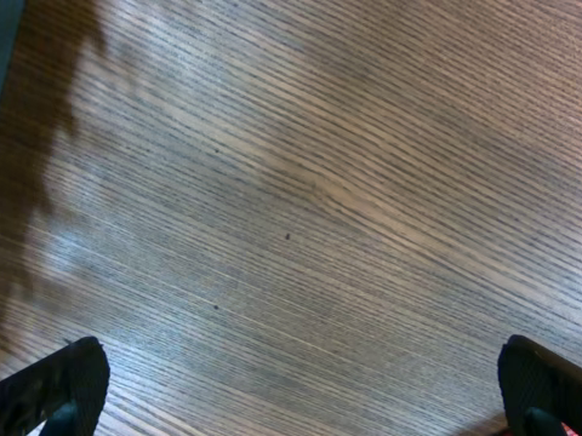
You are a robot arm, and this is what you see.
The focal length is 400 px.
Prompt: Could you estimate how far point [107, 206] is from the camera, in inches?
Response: Maybe 7in.

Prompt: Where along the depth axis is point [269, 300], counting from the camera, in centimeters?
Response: That's 17cm.

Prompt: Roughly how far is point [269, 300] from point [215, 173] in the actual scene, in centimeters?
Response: ~6cm

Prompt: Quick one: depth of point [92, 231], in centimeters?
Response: 17cm, roughly.

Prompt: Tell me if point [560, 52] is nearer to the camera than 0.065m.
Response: no

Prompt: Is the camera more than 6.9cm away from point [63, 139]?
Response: yes

